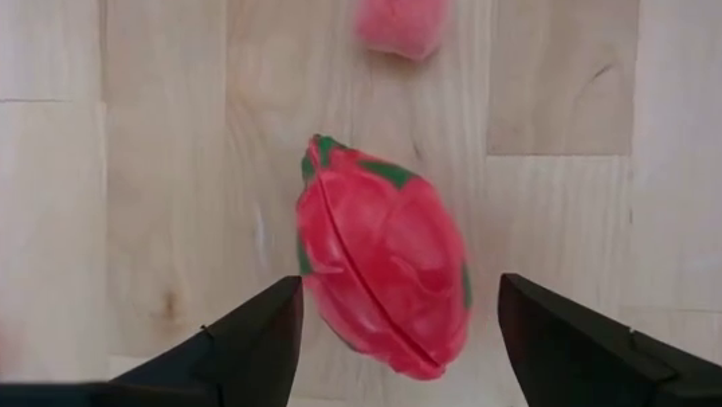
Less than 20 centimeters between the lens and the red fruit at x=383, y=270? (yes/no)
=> yes
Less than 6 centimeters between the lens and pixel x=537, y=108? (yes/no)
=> no
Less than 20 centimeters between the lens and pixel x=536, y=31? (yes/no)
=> yes
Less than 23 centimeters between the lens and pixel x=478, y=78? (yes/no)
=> yes
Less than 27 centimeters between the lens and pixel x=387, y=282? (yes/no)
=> yes
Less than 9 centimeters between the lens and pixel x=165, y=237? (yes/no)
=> no
